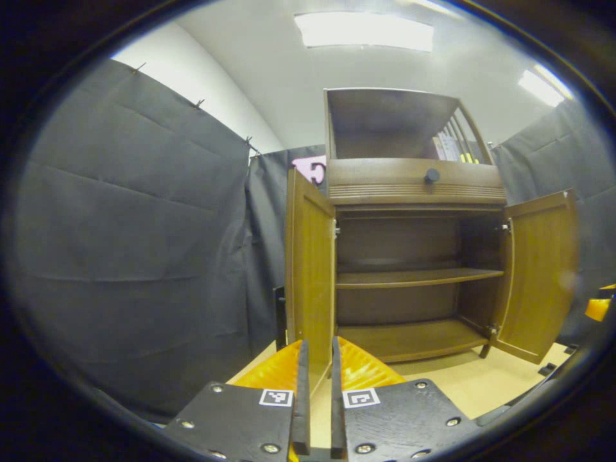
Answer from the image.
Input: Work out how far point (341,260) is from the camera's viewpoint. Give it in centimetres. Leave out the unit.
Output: 94.1
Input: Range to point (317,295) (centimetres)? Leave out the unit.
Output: 44.1
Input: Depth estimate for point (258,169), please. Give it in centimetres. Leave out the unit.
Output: 169.3
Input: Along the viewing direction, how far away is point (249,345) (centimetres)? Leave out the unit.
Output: 119.5
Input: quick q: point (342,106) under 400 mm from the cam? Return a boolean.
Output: false
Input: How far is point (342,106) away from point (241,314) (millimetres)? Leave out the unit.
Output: 1533
